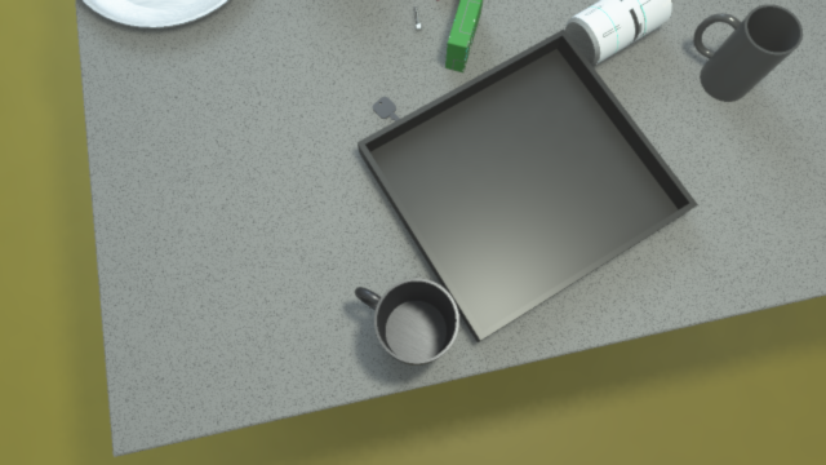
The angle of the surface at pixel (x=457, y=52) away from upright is 1°.
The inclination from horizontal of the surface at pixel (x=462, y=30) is 0°.
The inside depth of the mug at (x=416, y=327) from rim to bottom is 10 cm.
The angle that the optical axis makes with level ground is 75°.
